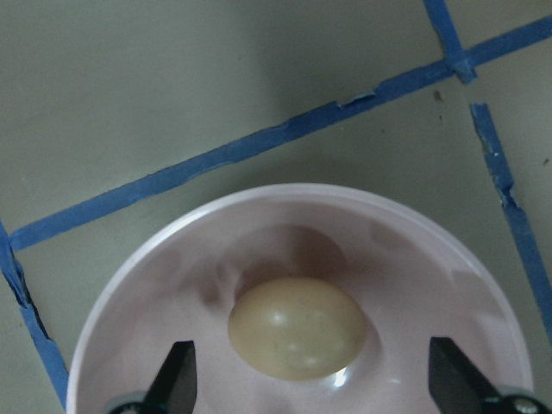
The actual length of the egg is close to 6.0cm.
